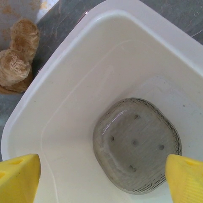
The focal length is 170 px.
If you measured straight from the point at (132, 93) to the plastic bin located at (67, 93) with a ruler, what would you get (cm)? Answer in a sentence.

As the crow flies, the point at (132, 93) to the plastic bin located at (67, 93) is 13.6 centimeters.

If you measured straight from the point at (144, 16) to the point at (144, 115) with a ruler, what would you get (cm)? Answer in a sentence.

As the crow flies, the point at (144, 16) to the point at (144, 115) is 18.7 centimeters.

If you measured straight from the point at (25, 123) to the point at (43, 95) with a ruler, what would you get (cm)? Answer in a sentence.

As the crow flies, the point at (25, 123) to the point at (43, 95) is 4.7 centimeters.

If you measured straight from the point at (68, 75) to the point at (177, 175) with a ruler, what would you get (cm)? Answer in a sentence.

As the crow flies, the point at (68, 75) to the point at (177, 175) is 15.2 centimeters.

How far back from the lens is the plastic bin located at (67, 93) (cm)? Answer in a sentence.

From where the picture was taken, the plastic bin located at (67, 93) is about 21.6 centimeters away.

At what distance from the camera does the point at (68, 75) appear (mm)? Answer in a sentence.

From where the picture was taken, the point at (68, 75) is about 194 millimeters away.

